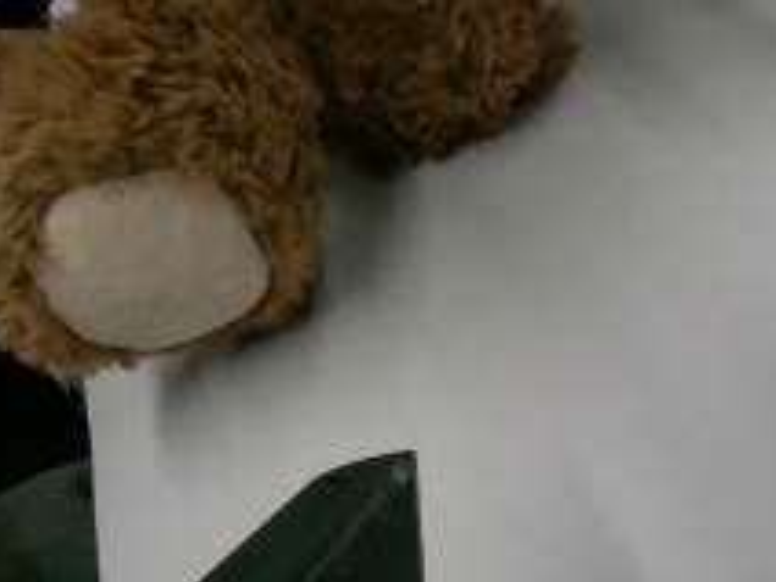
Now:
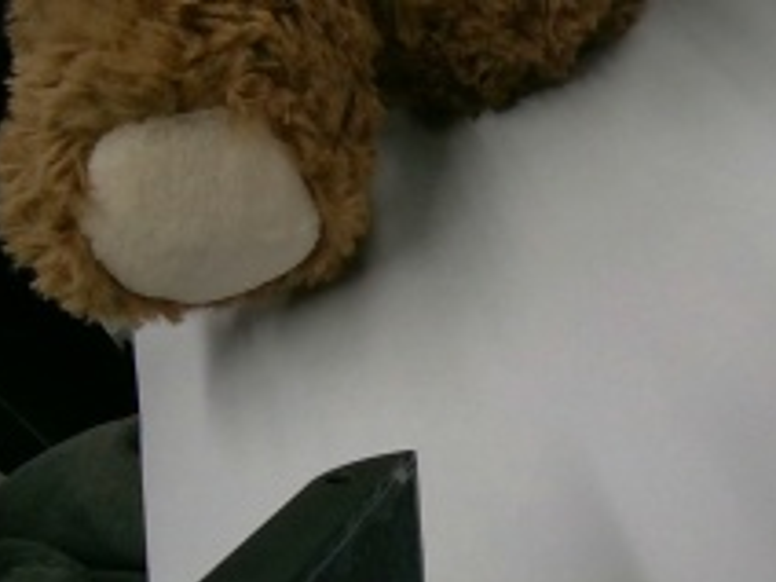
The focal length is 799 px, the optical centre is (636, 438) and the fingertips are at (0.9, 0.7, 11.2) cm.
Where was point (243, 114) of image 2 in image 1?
[193, 175]
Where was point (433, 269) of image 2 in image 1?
[378, 309]
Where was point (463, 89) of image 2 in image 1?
[403, 141]
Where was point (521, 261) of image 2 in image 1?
[461, 300]
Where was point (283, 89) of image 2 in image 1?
[231, 151]
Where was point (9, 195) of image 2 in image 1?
out of view
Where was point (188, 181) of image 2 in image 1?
[141, 237]
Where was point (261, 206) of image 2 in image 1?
[212, 258]
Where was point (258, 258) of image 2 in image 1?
[209, 305]
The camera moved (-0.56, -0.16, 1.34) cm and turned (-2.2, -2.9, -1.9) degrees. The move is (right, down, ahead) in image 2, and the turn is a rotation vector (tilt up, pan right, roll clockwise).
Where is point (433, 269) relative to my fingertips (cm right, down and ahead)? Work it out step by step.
Match in image 1: (378, 309)
Lens distortion: small
Without the rotation = (378, 309) rotated by (2.2, 2.9, 1.9) degrees = (425, 272)
Shift in x = 425 − 433 = -8 px, too small to triangulate
Depth by eye ≈ 20.9 cm
Right of the camera = (x − centre x) × depth ÷ focal length = (433 − 636) × 20.9 ÷ 799 = -5.3 cm
Down from the camera = (y − centre y) × depth ÷ focal length = (269 − 438) × 20.9 ÷ 799 = -4.4 cm
From the fingertips = (right, down, depth) − fingertips = (-5.3, -4.4, 20.9) − (0.9, 0.7, 11.2) = (-6.2, -5.1, 9.7) cm
Would the fingertips close on that exact spot? no
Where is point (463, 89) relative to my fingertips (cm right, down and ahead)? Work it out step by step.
Match in image 1: (403, 141)
Lens distortion: small
Without the rotation = (403, 141) rotated by (2.2, 2.9, 1.9) degrees = (454, 103)
Shift in y = 103 − 89 = 14 px
Pixels from centre = 103 − 438 = -335 px
Depth = (focal length × move down − pixels from centre × move ahead) ÷ shift = (799 × (-0.16) − (-335) × 1.34) ÷ 14 = (-127.84 − (-448.9)) ÷ 14 = 321.06 ÷ 14 = 22.9 cm
Right of the camera = (x − centre x) × depth ÷ focal length = (463 − 636) × 22.9 ÷ 799 = -5.0 cm
Down from the camera = (y − centre y) × depth ÷ focal length = (89 − 438) × 22.9 ÷ 799 = -10.0 cm
From the fingertips = (right, down, depth) − fingertips = (-5.0, -10.0, 22.9) − (0.9, 0.7, 11.2) = (-5.9, -10.7, 11.7) cm
Would the fingertips close on that exact spot? no
